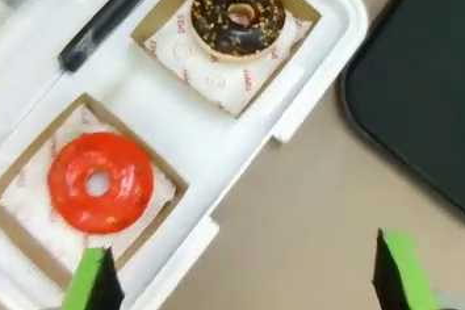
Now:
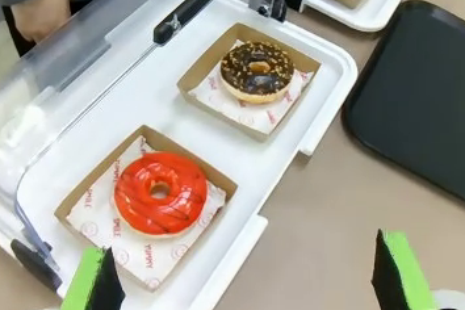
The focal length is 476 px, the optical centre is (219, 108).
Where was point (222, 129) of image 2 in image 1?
[185, 91]
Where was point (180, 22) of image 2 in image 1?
[100, 41]
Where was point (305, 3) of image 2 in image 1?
out of view
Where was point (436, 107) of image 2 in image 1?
[455, 81]
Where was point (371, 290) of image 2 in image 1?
[323, 308]
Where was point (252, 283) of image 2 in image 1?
[196, 288]
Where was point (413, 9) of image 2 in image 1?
out of view
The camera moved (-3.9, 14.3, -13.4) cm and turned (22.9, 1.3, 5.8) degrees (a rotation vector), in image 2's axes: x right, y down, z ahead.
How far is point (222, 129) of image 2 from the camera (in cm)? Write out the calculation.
Match in image 1: (185, 91)
Lens distortion: small
Without the rotation = (185, 91) rotated by (-22.9, -1.3, -5.8) degrees = (180, 294)
Disparity in y = 294 - 129 = 165 px
Pixels from centre = 294 - 108 = 186 px
Depth = (focal length × move down - pixels from centre × move ahead) / disparity = (476 × 14.3 - 186 × (-13.4)) / 165 = (6806.8 - (-2492.4)) / 165 = 9299.2 / 165 = 56.4 cm
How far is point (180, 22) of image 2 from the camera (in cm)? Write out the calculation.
Match in image 1: (100, 41)
Lens distortion: small
Without the rotation = (100, 41) rotated by (-22.9, -1.3, -5.8) degrees = (88, 248)
Disparity in y = 248 - 22 = 226 px
Pixels from centre = 248 - 108 = 140 px
Depth = (focal length × move down - pixels from centre × move ahead) / disparity = (476 × 14.3 - 140 × (-13.4)) / 226 = (6806.8 - (-1876)) / 226 = 8682.8 / 226 = 38.4 cm
